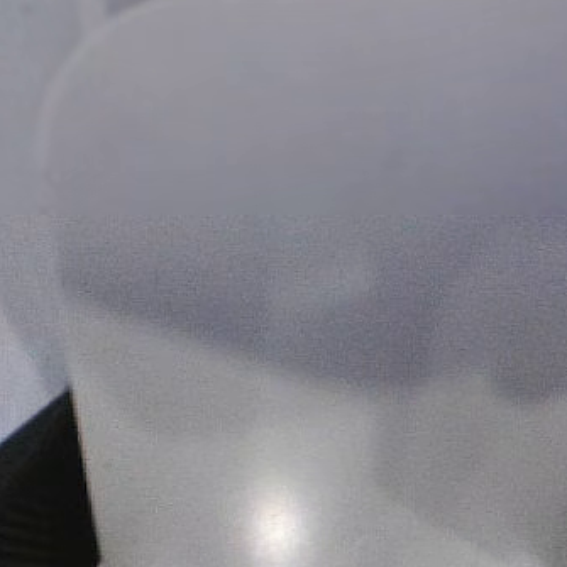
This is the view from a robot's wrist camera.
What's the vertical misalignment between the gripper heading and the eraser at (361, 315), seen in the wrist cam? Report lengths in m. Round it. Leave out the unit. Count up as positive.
0.03
